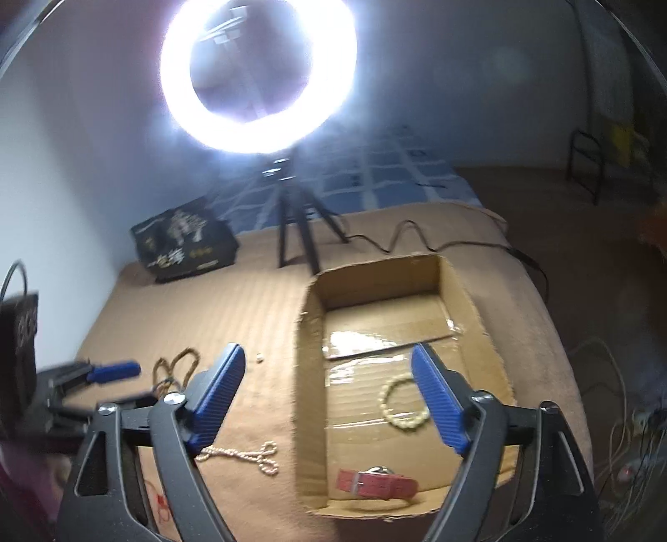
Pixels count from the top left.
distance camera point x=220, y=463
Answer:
approximately 21.2 centimetres
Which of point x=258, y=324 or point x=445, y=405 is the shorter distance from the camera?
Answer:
point x=445, y=405
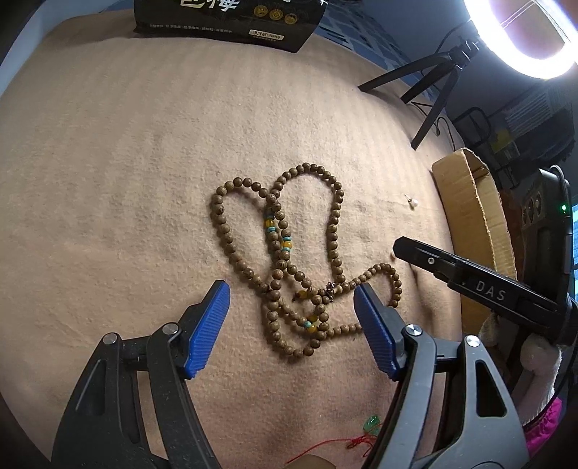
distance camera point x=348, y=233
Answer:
approximately 17.4 centimetres
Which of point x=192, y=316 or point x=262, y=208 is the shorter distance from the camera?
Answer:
point x=192, y=316
